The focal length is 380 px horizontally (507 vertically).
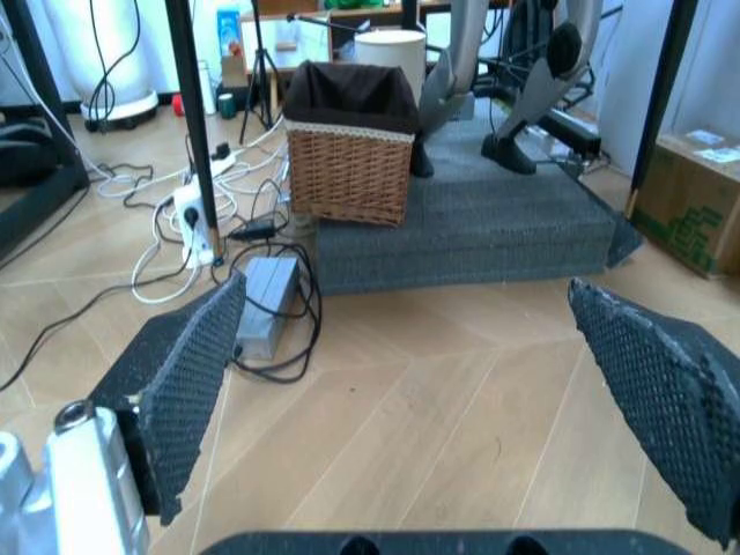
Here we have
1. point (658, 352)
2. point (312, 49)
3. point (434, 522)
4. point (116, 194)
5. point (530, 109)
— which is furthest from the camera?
point (312, 49)

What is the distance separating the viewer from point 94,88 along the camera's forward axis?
6.457ft

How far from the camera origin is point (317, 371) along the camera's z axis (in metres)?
0.81

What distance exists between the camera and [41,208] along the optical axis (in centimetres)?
132.4

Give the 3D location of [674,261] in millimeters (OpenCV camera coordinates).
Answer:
(851, -27, 1021)

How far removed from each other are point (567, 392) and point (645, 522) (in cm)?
20.7

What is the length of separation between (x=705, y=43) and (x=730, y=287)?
0.58 metres

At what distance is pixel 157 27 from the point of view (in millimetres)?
2256

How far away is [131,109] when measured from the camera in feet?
6.76

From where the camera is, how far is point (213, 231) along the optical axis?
3.473 feet

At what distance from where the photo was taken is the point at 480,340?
2.791 ft

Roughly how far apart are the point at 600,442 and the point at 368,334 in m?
0.48

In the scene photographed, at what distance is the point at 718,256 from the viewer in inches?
36.78

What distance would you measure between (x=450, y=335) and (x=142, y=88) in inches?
85.01

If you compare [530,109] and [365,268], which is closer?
[365,268]

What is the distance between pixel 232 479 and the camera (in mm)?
645

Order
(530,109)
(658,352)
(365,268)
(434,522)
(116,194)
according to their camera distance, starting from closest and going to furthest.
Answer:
(658,352), (434,522), (365,268), (530,109), (116,194)

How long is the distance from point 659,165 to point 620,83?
55.4 cm

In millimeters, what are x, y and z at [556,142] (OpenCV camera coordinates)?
(762, -399, 1492)

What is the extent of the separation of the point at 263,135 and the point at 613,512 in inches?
71.91

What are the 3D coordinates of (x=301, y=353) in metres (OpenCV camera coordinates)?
(-0.148, 0.131, 0.837)

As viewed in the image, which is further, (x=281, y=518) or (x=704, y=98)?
(x=704, y=98)
